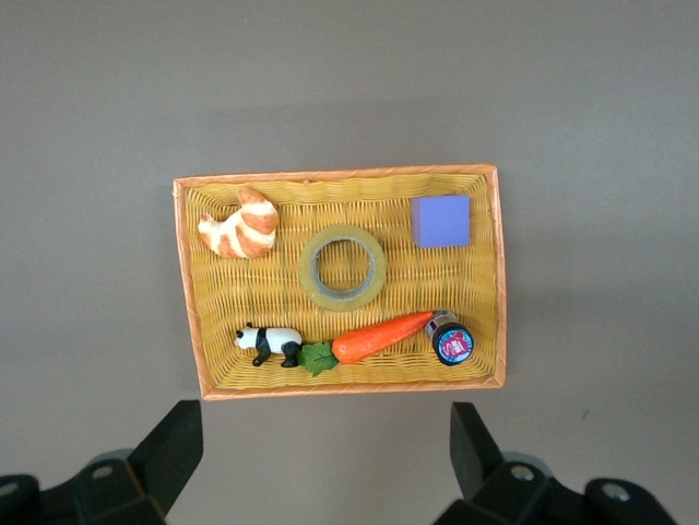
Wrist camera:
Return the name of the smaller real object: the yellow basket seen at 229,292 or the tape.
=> The tape
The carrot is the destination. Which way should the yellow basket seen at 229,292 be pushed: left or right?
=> Right
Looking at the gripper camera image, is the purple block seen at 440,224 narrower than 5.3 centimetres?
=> No
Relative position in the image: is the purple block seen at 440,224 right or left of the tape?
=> Right
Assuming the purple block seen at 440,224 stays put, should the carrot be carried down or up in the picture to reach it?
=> Up
